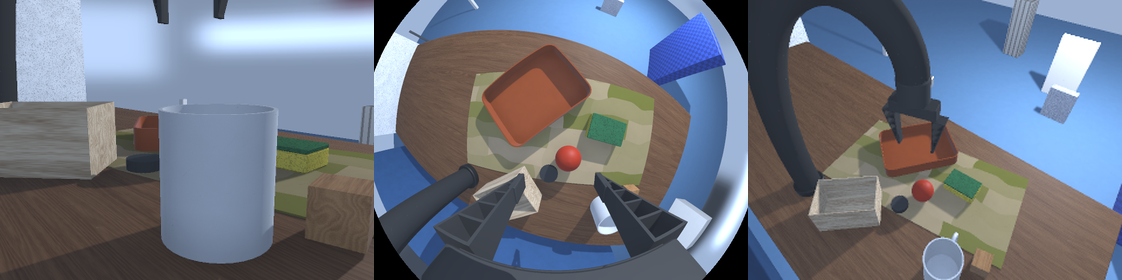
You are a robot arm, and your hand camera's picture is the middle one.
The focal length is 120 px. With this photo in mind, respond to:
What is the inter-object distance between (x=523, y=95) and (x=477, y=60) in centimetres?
25.1

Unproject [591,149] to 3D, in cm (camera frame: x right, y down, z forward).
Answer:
(8.6, 2.6, 34.3)

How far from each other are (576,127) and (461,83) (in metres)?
0.434

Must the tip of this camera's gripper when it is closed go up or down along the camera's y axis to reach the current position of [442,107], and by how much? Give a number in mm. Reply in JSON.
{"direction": "up", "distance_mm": 181}

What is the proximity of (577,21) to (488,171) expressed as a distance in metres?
1.657

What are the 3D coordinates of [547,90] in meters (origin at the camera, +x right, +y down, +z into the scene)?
(-0.038, -0.136, 0.320)

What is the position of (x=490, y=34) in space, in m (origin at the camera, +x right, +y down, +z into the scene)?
(-0.266, -0.402, 0.290)

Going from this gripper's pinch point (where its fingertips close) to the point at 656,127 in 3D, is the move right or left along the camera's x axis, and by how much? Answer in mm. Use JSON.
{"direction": "right", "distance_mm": 335}

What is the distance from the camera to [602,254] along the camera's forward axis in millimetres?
461

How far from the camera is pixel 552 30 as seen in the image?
3.221ft

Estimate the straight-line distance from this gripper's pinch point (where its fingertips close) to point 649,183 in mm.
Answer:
419

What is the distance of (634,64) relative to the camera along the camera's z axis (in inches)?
40.76

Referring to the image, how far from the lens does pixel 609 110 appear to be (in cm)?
33.1

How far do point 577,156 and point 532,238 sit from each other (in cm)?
54.7

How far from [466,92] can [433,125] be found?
0.246 meters

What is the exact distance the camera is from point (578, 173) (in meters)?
0.352

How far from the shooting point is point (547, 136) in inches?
13.30

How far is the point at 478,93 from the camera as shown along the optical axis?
0.318 m

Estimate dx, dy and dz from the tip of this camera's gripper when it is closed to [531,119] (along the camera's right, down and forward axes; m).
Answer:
(-0.080, -0.104, 0.187)

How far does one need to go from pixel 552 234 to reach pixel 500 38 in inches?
29.71

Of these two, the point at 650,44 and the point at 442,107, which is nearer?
the point at 442,107

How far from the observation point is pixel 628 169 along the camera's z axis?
35.3cm

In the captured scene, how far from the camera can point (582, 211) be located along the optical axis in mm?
371

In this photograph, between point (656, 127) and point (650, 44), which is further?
point (650, 44)
